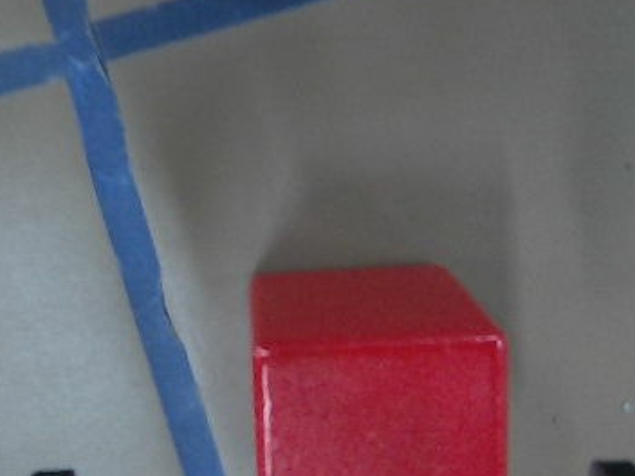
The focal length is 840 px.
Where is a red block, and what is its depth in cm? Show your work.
Pixel: (379, 415)
Opposite edges: (254, 422), (508, 410)
Size in the image = √((508 − 254)² + (422 − 410)²) = 254 px
Physical size ≈ 4.9 cm
Depth = focal length × physical size / size in the image = 840 × 4.9 / 254 = 16.2 cm
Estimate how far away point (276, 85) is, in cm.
19.8
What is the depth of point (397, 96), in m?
0.199
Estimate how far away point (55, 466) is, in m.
0.212
